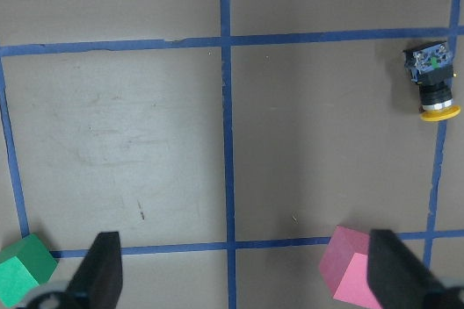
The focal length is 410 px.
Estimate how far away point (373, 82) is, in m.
0.443
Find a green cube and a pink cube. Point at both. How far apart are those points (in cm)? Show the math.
Green cube: pixel (25, 265), depth ≈ 44.1 cm
Pink cube: pixel (343, 267), depth ≈ 44.5 cm
Gap in the image plane ≈ 34.3 cm
Depth gap = 44.5 − 44.1 = 0.4 cm
Straight-line distance = √(gap in the image plane² + depth gap²) = √(34.3² + 0.4²) = 34.3 cm
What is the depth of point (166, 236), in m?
0.483
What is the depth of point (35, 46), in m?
0.422
